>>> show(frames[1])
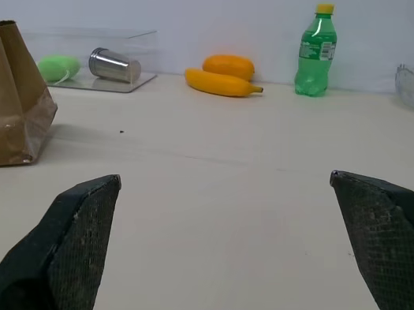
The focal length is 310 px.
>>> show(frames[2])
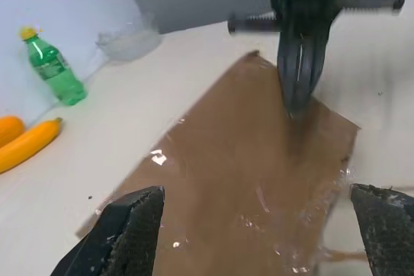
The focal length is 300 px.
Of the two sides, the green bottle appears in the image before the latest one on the right.
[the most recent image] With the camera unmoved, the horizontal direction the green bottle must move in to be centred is right.
